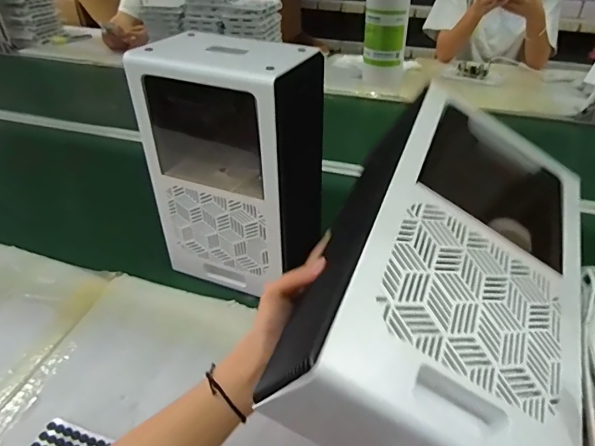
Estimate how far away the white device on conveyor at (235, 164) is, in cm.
61.9
